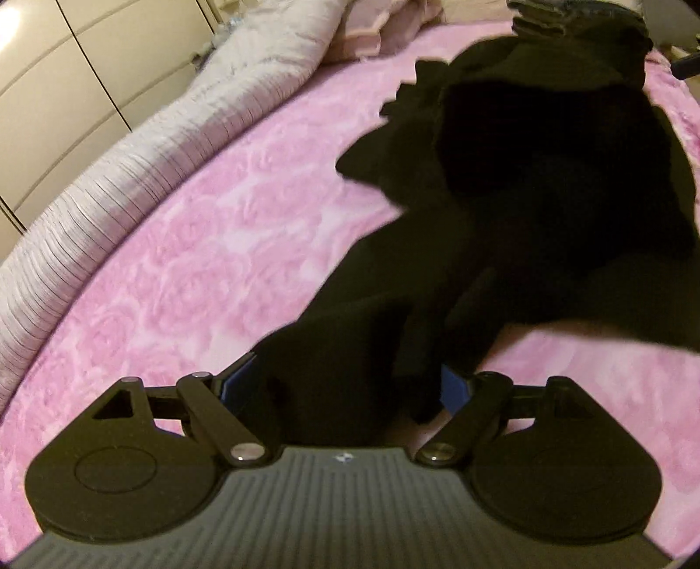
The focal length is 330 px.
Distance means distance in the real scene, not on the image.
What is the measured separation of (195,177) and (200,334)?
380 millimetres

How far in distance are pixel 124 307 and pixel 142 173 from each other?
268 mm

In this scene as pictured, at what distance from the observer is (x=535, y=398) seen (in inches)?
3.38

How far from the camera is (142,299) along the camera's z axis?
352mm

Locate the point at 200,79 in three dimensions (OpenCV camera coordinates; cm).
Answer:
(-53.1, -71.5, 93.9)

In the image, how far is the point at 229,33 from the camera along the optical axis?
126.5cm

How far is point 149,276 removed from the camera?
379 mm

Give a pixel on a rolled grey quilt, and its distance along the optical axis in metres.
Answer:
(131, 174), 0.473 metres

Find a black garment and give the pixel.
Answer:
(525,197)

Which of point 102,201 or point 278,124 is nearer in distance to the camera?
point 102,201

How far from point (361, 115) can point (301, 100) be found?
238 millimetres

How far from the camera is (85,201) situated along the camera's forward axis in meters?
0.440

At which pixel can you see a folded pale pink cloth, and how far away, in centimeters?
(362,31), 68.4 centimeters

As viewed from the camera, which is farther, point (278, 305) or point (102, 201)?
point (102, 201)

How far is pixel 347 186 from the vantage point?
1.156 ft

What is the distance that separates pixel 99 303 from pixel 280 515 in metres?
0.491

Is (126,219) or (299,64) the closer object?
(126,219)

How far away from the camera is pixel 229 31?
4.153 ft

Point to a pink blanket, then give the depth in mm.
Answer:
(197, 244), 383 mm

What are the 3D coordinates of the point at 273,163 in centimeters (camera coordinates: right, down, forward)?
(-11.1, -17.1, 46.0)

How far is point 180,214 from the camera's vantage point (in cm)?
46.0
